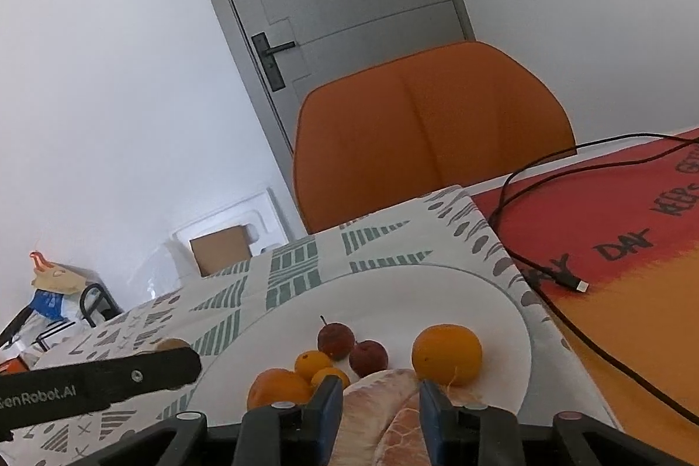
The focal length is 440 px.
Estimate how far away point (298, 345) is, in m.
0.30
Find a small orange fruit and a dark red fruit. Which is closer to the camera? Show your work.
Small orange fruit: pixel (446, 354), depth: about 22.2 cm
Dark red fruit: pixel (367, 356), depth: about 26.1 cm
Depths: 22.2 < 26.1
Answer: small orange fruit
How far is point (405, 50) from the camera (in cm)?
148.8
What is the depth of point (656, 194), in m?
0.35
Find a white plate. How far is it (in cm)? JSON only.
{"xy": [387, 306], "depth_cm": 29.8}
